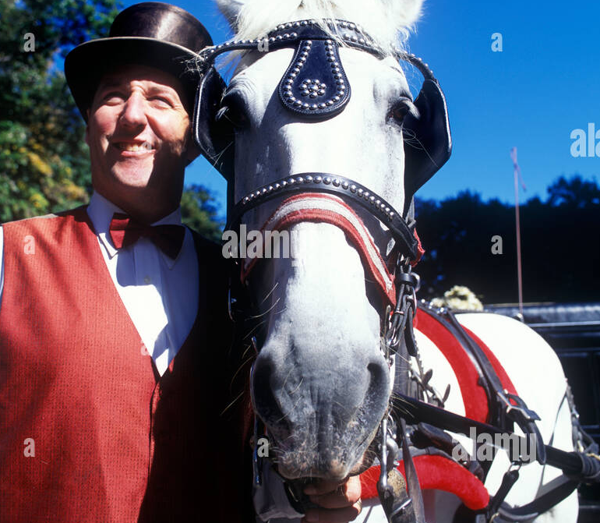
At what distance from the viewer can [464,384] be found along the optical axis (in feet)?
7.76

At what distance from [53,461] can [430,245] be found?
26852 mm

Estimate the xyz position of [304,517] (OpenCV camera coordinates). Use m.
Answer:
(0.01, 0.60, 1.41)

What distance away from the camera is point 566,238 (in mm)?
25555

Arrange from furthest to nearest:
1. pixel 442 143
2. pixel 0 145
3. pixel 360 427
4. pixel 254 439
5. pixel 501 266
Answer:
1. pixel 501 266
2. pixel 0 145
3. pixel 442 143
4. pixel 254 439
5. pixel 360 427

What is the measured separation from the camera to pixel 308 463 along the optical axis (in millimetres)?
1178

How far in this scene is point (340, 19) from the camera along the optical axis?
1.75 metres

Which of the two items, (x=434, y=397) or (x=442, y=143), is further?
(x=434, y=397)

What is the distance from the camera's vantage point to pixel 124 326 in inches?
57.7

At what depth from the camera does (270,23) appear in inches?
69.3

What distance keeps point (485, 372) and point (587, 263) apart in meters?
25.0

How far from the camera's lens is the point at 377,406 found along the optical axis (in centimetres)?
124

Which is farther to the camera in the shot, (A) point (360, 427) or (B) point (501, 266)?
(B) point (501, 266)

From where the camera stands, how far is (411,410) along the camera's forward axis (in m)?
1.74

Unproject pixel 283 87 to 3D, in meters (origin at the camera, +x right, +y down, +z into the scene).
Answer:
(-0.04, -0.43, 1.53)

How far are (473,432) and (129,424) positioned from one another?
1110mm

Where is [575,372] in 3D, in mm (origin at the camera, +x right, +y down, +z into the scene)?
(1859, 753, 4243)

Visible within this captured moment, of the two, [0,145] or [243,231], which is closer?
[243,231]

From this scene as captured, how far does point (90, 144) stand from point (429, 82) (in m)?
1.00

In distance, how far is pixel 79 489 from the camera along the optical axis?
4.31ft

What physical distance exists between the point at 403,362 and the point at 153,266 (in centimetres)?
79

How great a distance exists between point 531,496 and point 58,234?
2.52 metres

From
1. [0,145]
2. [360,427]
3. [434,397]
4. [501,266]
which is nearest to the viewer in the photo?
[360,427]
